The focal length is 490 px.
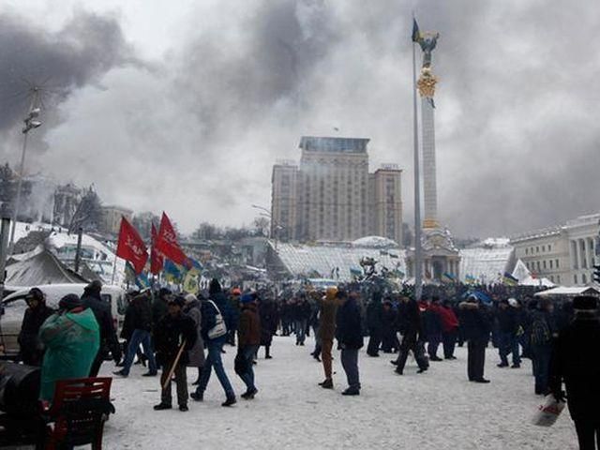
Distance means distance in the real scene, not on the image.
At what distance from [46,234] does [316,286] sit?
2625 centimetres

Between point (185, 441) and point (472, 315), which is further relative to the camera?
point (472, 315)

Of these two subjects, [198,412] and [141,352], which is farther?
[141,352]

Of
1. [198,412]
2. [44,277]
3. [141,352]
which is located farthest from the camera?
[44,277]

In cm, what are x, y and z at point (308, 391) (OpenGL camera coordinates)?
(16, -299, -882)

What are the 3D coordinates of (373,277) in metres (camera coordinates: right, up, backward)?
(6.34, -4.48, -42.25)

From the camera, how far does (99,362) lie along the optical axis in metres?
5.99

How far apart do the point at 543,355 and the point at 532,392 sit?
78 cm

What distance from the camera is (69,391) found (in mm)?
4129

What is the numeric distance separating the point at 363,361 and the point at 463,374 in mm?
3094

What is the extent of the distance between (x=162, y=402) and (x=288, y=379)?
3.51 metres

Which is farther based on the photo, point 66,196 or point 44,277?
point 66,196

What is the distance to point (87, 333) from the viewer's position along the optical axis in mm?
4961

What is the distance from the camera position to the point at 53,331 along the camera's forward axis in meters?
4.75

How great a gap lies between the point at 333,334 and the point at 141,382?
12.6 ft

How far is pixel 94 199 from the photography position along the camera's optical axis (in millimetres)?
74125

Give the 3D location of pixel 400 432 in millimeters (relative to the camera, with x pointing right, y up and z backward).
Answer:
(1258, -2592, -6121)

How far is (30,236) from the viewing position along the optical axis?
48.2 meters

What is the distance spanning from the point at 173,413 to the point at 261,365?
5.60m

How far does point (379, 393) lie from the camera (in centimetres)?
877

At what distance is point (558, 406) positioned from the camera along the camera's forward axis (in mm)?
4168

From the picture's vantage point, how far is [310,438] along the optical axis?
5.75m

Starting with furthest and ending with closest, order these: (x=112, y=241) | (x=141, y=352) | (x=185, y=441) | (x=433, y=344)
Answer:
(x=112, y=241) > (x=433, y=344) > (x=141, y=352) > (x=185, y=441)
